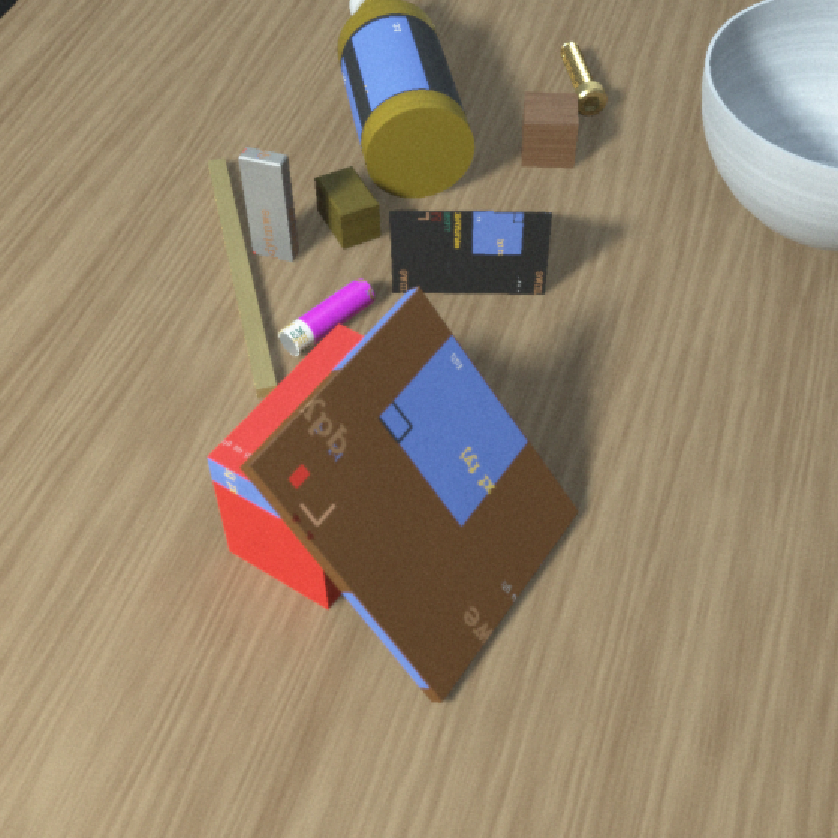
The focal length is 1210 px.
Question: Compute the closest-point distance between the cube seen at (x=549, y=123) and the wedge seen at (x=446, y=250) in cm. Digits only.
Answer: 3.7

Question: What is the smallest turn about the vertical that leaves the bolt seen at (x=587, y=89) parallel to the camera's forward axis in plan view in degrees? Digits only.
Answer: 8

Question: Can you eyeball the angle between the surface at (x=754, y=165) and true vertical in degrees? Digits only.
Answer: 7

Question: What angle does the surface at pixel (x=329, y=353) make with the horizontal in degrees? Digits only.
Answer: 0

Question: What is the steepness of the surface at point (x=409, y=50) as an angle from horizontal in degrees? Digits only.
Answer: 9

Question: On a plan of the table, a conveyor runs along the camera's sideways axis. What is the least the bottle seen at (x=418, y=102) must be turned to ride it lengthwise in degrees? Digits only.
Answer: 79

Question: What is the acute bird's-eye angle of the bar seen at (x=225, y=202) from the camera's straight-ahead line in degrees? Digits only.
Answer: 13

